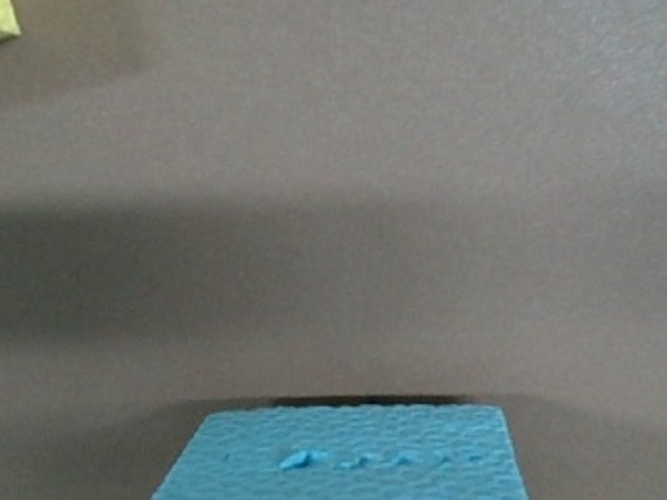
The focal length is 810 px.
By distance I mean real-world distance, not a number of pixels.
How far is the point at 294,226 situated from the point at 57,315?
2.30 inches

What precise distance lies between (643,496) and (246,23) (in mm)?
135

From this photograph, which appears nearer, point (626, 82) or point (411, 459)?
point (411, 459)

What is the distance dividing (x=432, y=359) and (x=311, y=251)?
0.117 ft

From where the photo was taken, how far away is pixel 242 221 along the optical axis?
7.03 inches

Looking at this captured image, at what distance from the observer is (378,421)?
155 mm

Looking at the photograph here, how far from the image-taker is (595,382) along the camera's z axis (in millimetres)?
173

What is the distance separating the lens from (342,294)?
0.18 m

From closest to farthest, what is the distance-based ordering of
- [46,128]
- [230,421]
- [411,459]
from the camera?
[411,459] → [230,421] → [46,128]

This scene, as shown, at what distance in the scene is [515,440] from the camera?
17.7 cm

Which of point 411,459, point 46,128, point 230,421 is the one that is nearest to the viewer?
point 411,459

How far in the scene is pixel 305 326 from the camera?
0.18 m

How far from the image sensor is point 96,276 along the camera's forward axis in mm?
185

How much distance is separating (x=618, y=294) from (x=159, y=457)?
111mm

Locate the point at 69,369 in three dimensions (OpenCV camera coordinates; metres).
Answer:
(-0.060, 0.028, 0.189)

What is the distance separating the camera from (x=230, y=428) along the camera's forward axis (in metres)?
0.15

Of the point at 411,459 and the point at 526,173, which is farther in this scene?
the point at 526,173

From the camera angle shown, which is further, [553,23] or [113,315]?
[113,315]

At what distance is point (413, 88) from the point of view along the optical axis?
169mm

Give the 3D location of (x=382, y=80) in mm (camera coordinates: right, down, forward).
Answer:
(11, -35, 170)

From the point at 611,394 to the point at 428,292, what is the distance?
0.153 ft

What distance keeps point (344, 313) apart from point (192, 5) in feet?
0.24

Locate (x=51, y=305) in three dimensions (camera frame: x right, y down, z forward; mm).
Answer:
(-63, 13, 187)
